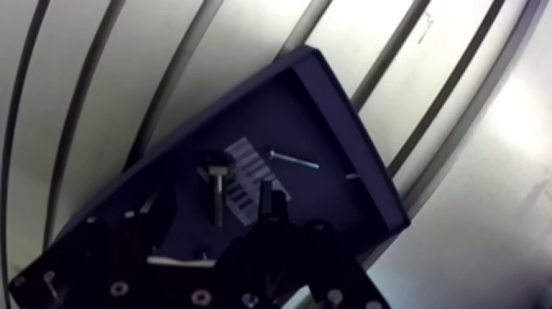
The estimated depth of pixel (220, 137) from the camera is 6.9 inches.
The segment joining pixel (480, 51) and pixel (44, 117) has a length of 11.6 inches.
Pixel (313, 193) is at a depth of 7.7 inches.
